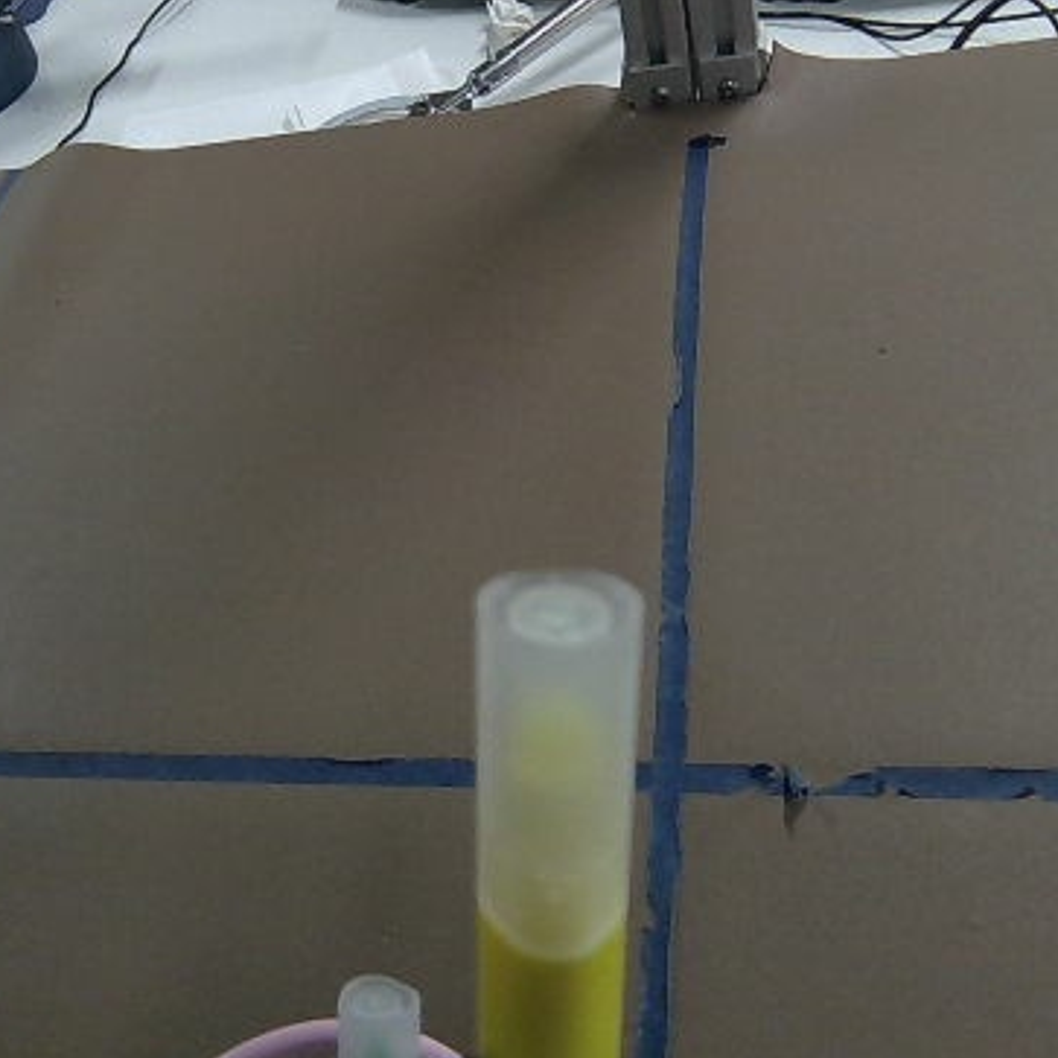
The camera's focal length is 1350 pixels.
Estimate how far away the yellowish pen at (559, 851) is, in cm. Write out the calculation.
Actual size ≈ 1.7 cm
Edge pixels: (476, 851), (633, 851)
Size in the image = 633 − 476 = 157 px
Distance = focal length × actual size / size in the image = 1350 × 1.7 / 157 = 14.6 cm
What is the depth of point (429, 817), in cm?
41.2
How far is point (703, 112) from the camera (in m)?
0.660
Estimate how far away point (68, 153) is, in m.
0.799
